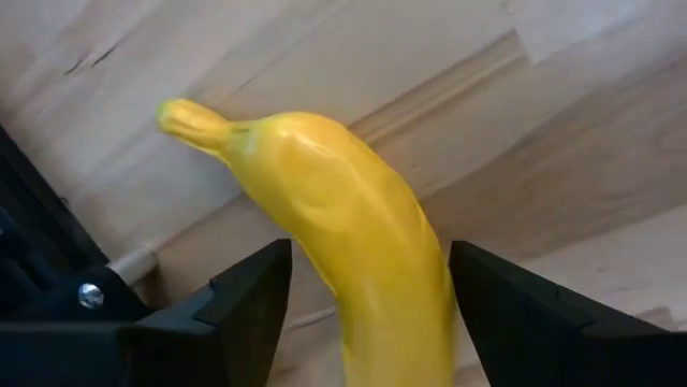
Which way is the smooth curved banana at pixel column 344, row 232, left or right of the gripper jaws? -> Left
